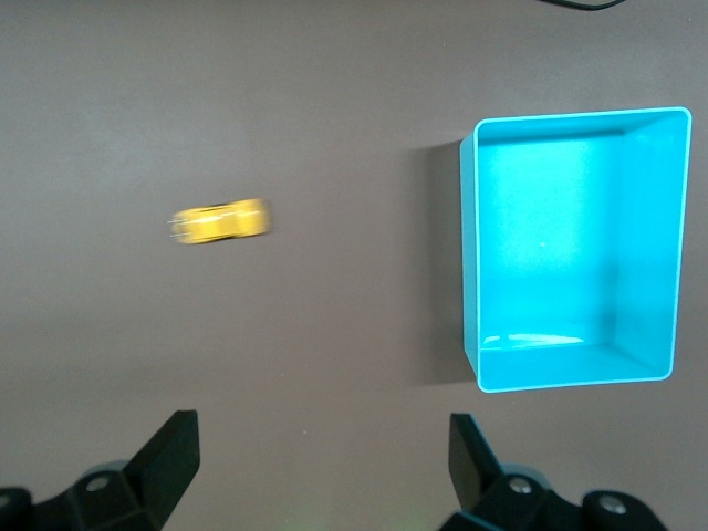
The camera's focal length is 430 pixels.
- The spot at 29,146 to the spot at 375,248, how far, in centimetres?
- 48.0 centimetres
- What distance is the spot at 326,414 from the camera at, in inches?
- 25.0 inches
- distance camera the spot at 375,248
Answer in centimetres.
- 59.3 centimetres
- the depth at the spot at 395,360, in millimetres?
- 622 millimetres
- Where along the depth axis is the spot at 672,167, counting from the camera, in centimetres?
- 50.1 centimetres
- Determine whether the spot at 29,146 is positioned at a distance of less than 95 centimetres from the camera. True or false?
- True
